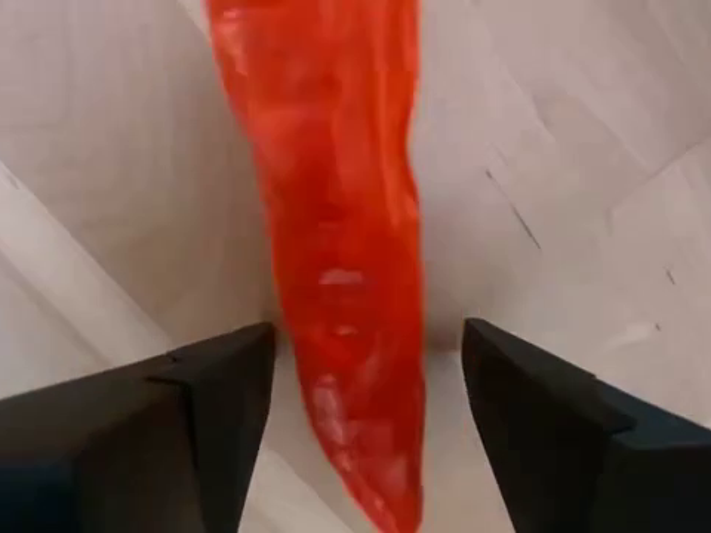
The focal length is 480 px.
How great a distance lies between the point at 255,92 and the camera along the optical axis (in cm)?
8.0

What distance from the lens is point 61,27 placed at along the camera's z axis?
7.8 cm

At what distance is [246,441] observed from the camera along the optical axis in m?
0.08

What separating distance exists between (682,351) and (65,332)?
0.445 feet

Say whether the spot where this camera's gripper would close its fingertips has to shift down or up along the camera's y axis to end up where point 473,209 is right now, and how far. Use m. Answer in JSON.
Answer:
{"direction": "up", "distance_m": 0.030}

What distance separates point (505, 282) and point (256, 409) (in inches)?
2.27

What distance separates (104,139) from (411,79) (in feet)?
0.19

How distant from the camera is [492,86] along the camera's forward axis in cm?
9.3

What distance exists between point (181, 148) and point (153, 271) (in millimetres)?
25

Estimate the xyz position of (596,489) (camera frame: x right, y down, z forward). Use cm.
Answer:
(3.3, 3.1, 6.9)

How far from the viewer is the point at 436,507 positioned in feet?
0.38

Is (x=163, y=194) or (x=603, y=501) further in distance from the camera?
(x=163, y=194)

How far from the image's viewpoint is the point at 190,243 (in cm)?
9.1

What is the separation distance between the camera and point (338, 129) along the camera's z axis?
82mm

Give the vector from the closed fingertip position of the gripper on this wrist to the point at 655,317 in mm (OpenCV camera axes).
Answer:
(66, -6, 2)

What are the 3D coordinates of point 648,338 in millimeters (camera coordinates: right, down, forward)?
(66, 16, 113)

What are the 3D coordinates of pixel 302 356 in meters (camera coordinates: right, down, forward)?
(-0.011, 0.018, 0.094)

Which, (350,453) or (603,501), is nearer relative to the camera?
(603,501)

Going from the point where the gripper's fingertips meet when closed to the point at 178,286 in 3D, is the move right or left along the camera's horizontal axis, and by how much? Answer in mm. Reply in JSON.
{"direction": "left", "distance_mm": 37}

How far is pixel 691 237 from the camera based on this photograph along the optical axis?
0.355 feet

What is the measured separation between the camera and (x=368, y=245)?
88mm

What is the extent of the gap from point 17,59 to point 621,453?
0.11m

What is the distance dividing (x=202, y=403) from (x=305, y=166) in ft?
0.14

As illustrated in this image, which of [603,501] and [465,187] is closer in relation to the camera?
[603,501]

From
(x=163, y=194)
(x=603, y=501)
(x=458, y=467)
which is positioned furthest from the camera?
(x=458, y=467)

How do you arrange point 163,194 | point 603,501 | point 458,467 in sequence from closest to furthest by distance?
point 603,501
point 163,194
point 458,467

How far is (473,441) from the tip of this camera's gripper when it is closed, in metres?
0.03
